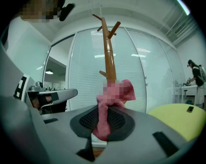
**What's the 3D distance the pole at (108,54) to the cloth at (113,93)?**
5.0 inches.

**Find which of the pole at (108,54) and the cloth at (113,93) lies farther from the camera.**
The pole.

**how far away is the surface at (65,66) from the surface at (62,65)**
5.7 inches.

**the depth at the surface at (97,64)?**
23.6 inches.

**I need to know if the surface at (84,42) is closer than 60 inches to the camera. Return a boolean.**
True

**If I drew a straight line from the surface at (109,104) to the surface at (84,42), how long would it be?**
38.2 inches.

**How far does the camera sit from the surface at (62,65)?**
64.5 inches.

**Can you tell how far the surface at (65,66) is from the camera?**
69.8 inches.

